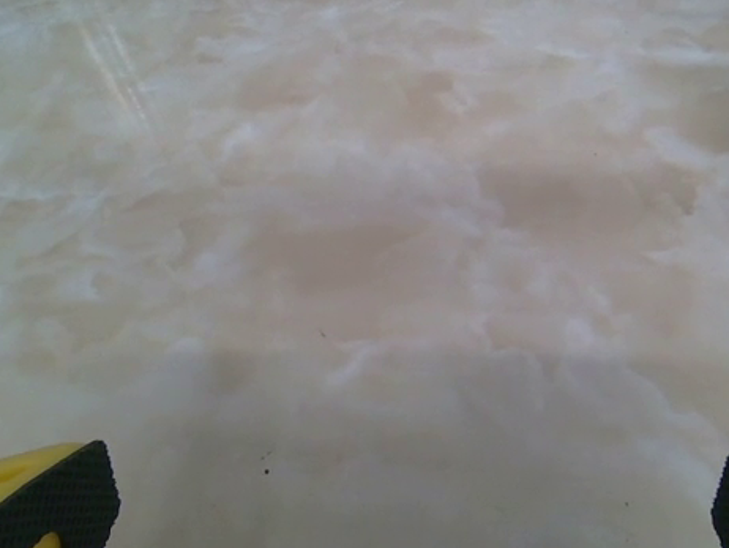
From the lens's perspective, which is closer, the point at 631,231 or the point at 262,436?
the point at 262,436

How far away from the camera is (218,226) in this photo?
0.208 m

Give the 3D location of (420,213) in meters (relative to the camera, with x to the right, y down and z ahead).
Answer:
(0.018, -0.020, 0.201)

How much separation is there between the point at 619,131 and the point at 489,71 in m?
0.057

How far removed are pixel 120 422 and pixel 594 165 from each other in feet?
0.545

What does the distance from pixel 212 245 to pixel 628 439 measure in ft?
0.444

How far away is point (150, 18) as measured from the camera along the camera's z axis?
0.289 m

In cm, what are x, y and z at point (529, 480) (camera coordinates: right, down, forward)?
(4.0, 5.0, 14.8)

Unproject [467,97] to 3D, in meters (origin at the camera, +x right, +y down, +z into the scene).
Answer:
(0.040, -0.068, 0.233)

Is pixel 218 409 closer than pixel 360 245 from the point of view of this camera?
Yes

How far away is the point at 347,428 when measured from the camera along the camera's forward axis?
0.530ft

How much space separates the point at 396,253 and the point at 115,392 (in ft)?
0.291

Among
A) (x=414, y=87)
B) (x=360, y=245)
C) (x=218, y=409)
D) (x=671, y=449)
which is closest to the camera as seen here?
(x=671, y=449)

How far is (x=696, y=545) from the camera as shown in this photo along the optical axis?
135 mm

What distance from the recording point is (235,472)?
158 millimetres

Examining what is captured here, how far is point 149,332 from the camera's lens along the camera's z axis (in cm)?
18.6

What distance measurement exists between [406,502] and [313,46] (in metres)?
0.192

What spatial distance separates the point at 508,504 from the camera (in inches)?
5.74

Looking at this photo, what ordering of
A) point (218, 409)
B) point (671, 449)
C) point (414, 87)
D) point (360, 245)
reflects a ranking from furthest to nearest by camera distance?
1. point (414, 87)
2. point (360, 245)
3. point (218, 409)
4. point (671, 449)

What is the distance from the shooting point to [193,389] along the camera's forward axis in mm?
173

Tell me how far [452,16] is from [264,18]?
0.277 feet

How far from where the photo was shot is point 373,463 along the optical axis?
155 mm

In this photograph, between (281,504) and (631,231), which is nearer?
(281,504)
